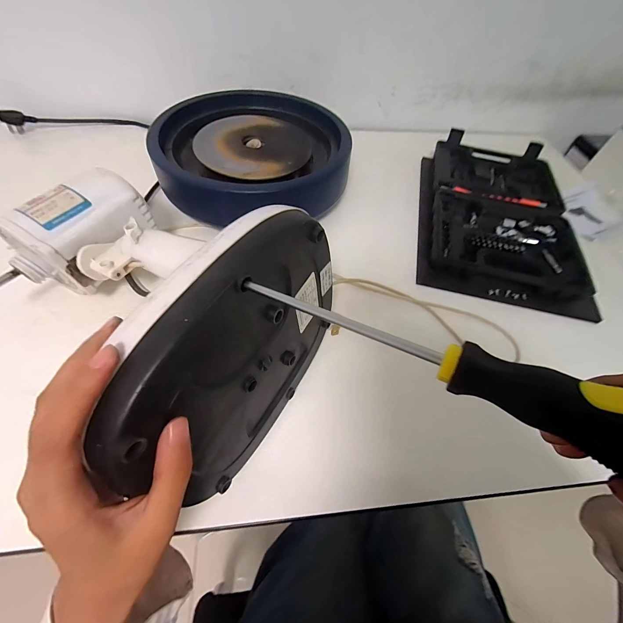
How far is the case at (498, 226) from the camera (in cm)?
49.7
